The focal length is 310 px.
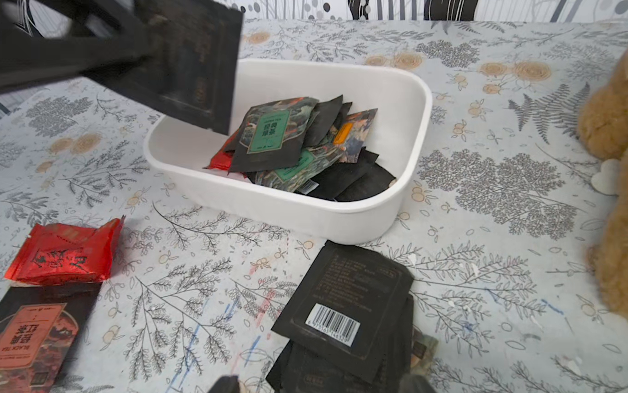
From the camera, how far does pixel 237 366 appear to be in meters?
0.214

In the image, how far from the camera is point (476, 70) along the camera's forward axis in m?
0.383

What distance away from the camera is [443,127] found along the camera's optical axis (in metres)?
0.331

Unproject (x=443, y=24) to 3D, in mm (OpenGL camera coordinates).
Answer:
(190, 233, -463)

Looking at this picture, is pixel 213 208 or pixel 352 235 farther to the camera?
pixel 213 208

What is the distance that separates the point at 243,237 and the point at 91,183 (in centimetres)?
22.1

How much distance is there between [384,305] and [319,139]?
0.487ft

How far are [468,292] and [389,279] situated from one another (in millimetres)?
58

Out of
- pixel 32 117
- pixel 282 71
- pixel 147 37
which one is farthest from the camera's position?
pixel 32 117

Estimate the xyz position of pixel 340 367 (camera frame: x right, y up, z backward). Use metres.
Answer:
(0.017, -0.100, -0.187)

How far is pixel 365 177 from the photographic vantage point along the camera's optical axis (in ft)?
0.911

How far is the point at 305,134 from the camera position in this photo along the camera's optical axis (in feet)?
0.963

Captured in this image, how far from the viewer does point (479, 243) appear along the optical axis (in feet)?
0.792

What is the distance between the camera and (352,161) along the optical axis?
0.272 m

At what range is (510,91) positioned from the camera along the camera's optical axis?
34.9 centimetres

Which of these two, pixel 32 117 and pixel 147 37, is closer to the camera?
pixel 147 37

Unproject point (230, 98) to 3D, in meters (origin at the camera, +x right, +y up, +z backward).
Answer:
(-0.050, 0.054, -0.190)

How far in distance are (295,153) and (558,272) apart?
22.1cm

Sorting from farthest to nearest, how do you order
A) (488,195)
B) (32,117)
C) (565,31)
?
(32,117) → (565,31) → (488,195)

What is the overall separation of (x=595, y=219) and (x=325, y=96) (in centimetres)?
25.9

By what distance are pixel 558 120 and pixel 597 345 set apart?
212 mm

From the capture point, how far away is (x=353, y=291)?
22.0 cm

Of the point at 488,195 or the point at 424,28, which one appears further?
the point at 424,28
